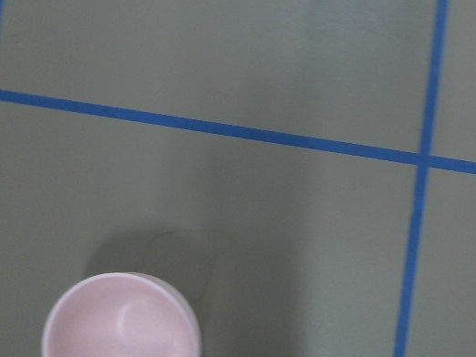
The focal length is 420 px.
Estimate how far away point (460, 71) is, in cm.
35.7
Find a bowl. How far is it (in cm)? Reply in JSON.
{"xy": [120, 326], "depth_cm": 35.7}
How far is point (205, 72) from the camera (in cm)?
37.2
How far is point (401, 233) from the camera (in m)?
0.357
